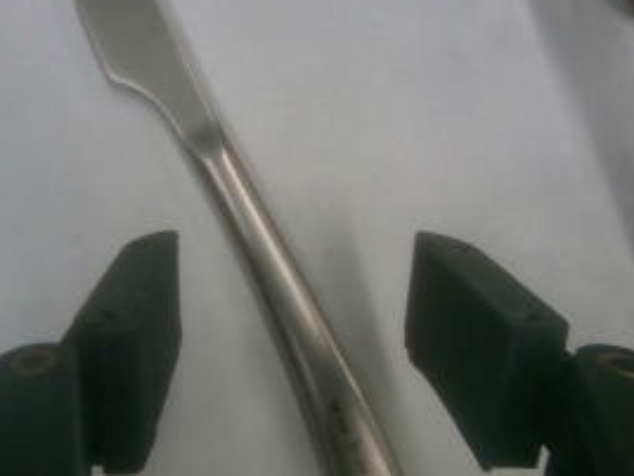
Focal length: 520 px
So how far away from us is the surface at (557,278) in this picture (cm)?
14.1

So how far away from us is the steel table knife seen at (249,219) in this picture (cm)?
13.4

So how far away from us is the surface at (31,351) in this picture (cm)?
6.4

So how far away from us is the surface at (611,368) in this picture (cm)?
7.0

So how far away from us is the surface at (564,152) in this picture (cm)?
14.6

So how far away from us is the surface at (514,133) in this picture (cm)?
14.5

